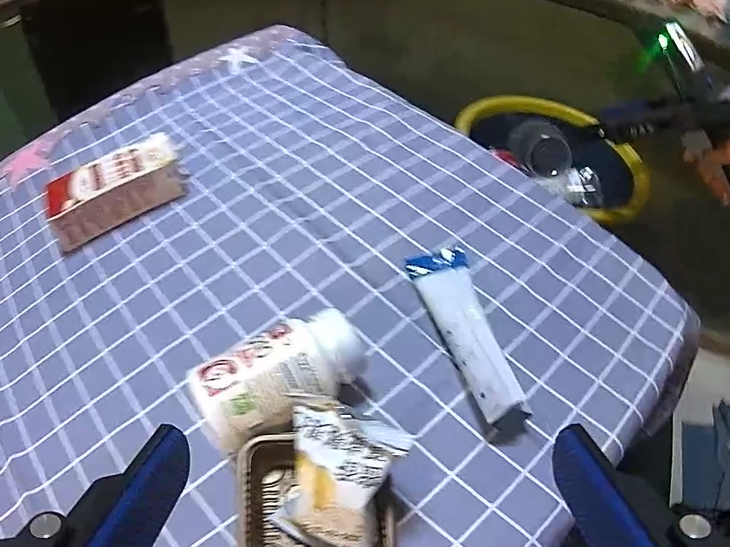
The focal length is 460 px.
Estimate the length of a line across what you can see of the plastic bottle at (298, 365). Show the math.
Physical span ≈ 8.4 cm
Endpoints: (203, 416), (357, 334)
Apparent span = √((357 - 203)² + (416 - 334)²) = 174 px
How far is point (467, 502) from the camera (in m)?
0.21
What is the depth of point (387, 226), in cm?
32.3
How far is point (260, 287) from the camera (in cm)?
29.0
